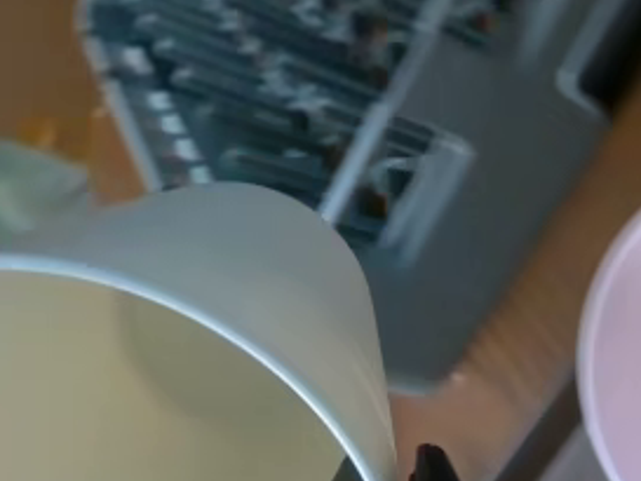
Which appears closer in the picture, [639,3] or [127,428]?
[127,428]

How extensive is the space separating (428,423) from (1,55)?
0.720m

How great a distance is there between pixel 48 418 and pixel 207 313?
0.233 ft

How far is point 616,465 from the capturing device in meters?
0.229

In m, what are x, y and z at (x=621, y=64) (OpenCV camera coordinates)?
(0.127, -0.074, 0.310)

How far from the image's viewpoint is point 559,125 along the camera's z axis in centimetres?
30.4

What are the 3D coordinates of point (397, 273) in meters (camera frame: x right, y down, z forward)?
(0.033, 0.014, 0.318)

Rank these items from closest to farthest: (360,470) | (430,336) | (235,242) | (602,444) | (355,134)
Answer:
(360,470)
(235,242)
(602,444)
(430,336)
(355,134)

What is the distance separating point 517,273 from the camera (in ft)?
1.114

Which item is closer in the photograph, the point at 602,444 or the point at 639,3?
the point at 602,444

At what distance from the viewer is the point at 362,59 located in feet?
1.450

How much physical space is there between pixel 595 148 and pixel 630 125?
18mm

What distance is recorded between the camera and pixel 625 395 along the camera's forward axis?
24.2cm

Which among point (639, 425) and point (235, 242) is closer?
point (235, 242)

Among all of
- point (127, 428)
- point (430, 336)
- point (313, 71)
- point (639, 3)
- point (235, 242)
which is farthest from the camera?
point (313, 71)

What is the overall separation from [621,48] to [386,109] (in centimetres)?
10.9

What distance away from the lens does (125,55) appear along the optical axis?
627 millimetres

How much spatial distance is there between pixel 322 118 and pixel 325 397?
403 millimetres

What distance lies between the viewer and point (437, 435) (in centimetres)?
36.1

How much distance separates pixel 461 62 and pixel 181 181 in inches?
9.57

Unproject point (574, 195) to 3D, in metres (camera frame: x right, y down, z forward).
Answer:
(0.110, -0.019, 0.322)

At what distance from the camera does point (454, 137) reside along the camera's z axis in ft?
0.958

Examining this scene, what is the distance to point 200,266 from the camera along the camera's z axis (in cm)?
9.2
